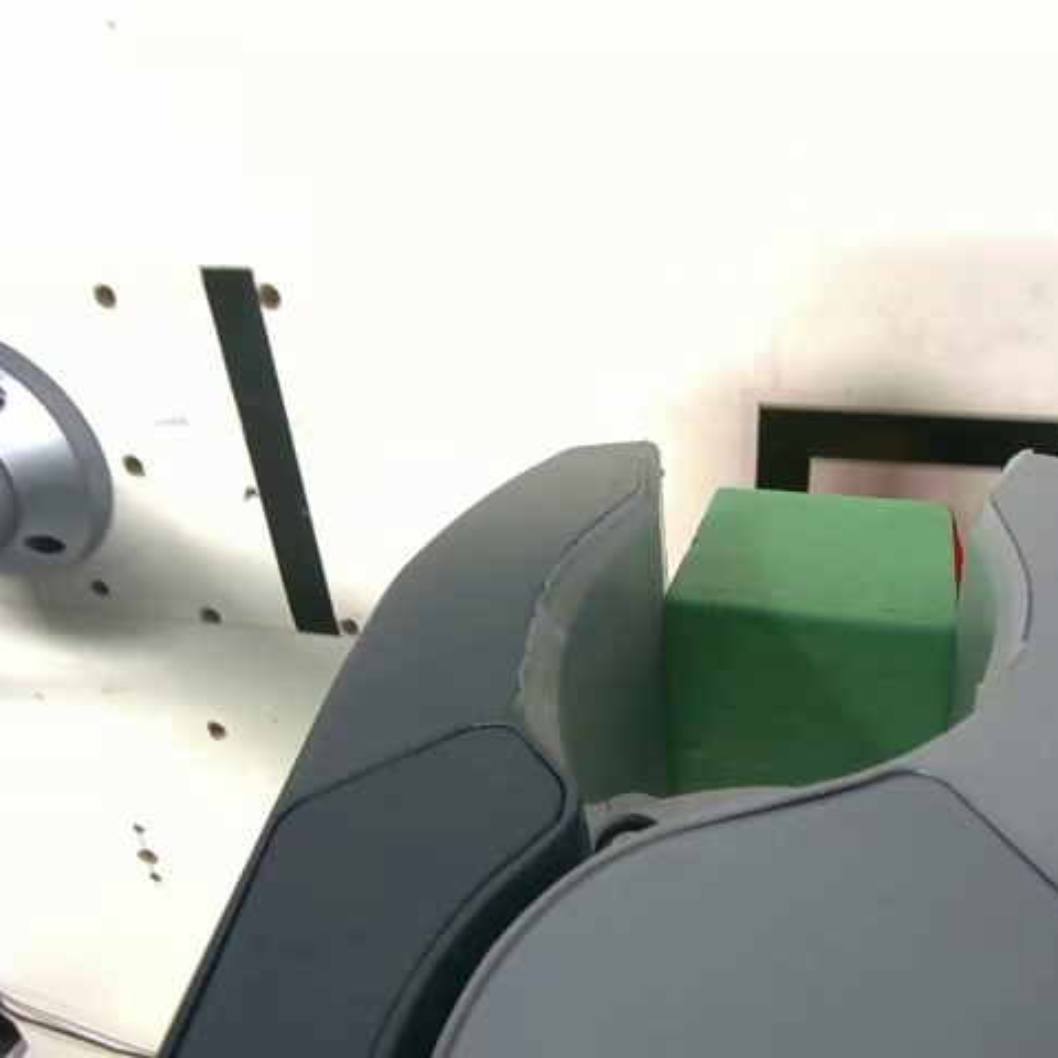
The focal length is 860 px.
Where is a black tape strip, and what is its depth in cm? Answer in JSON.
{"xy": [232, 296], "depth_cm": 29.4}
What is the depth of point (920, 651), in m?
0.112
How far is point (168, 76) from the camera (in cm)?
26.3
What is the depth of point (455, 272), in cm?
27.7
